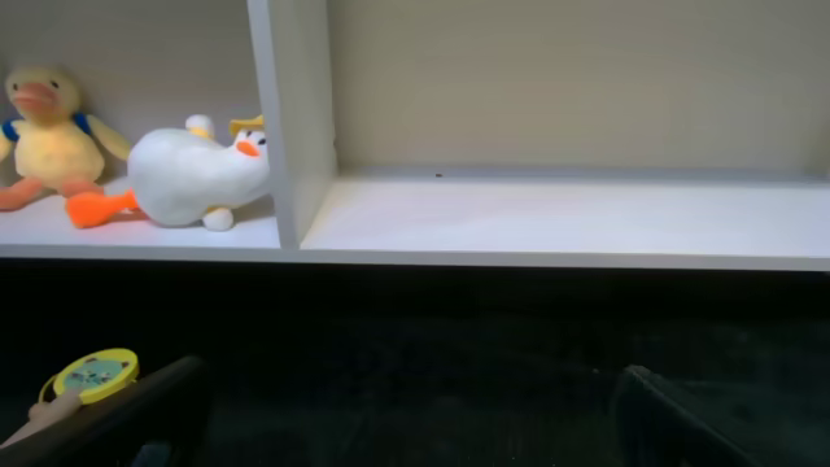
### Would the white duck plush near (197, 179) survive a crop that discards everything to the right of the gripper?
yes

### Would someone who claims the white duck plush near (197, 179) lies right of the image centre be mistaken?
yes

